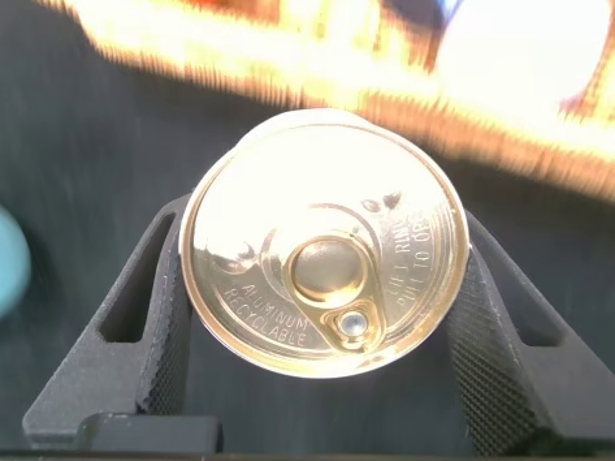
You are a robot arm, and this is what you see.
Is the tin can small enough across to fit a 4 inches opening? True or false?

True

